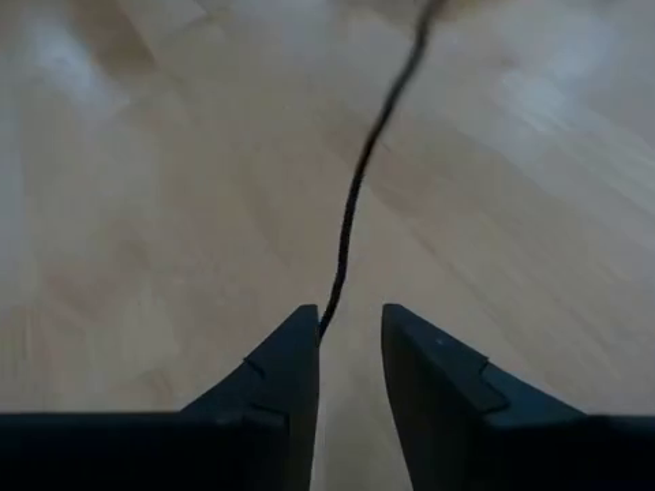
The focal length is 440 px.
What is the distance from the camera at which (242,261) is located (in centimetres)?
15.8

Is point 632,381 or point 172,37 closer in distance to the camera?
point 632,381

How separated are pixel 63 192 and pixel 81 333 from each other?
0.08 metres

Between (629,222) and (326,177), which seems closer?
(629,222)

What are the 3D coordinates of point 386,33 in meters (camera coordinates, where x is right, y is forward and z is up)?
(0.029, 0.221, 0.105)

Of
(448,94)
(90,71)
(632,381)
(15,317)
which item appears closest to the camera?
(632,381)

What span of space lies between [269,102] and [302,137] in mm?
31

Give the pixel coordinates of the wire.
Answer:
(359, 177)

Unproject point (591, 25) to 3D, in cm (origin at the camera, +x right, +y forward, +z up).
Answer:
(11.4, 19.6, 9.6)

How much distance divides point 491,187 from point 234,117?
0.12 m

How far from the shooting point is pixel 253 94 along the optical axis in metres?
0.21

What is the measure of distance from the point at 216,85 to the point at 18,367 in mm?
154

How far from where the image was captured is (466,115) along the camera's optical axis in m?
0.18

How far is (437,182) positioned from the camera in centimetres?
16.3

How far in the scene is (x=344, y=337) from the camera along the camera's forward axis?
0.14 m

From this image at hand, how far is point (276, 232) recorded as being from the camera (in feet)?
0.54

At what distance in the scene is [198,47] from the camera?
0.25 meters

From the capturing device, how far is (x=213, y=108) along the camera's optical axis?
0.21 metres
